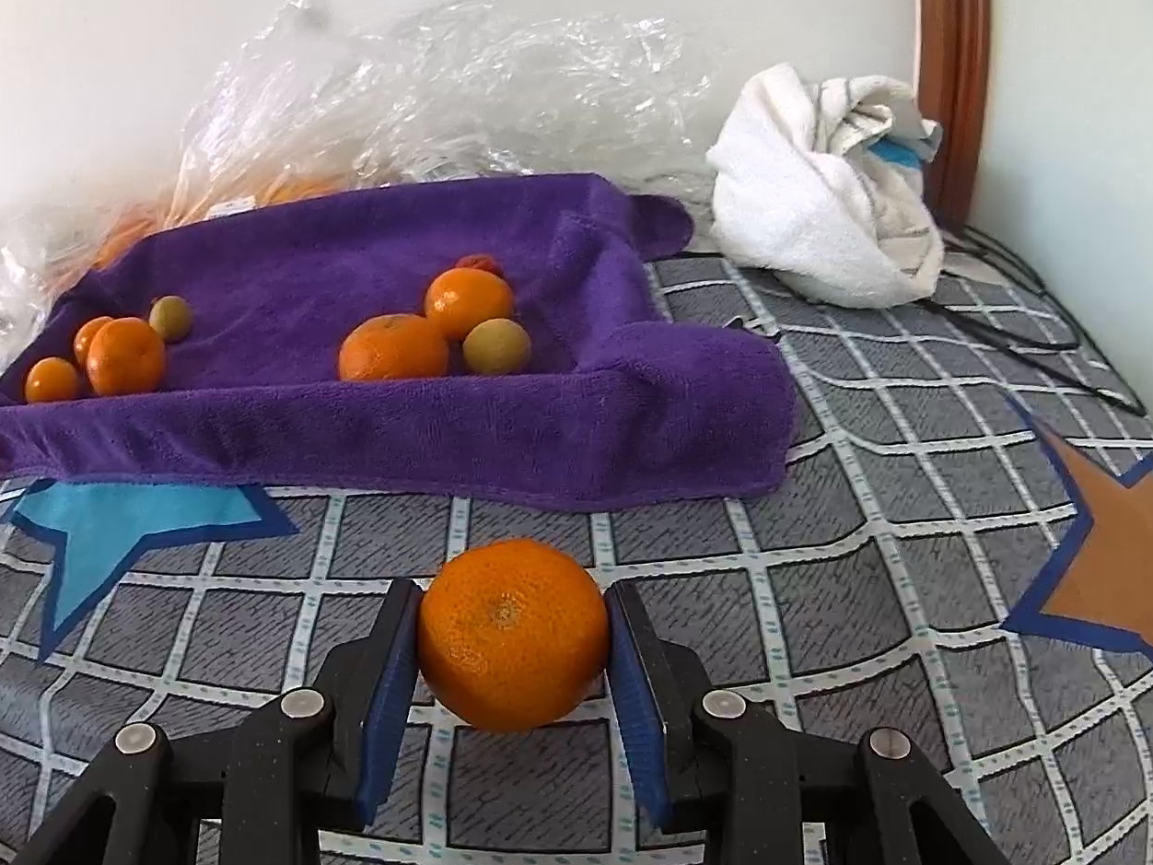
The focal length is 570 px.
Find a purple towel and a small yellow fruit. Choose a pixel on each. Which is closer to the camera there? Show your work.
Purple towel: pixel (632, 409), depth ≈ 15.9 cm
Small yellow fruit: pixel (499, 346), depth ≈ 20.5 cm
Compare the depths: 15.9 < 20.5
Answer: purple towel
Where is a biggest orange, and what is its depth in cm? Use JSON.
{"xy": [514, 621], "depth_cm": 10.0}
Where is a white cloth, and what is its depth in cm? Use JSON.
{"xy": [806, 205], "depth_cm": 22.0}
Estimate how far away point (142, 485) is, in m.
0.198
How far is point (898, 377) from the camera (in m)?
0.200
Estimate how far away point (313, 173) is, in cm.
38.0
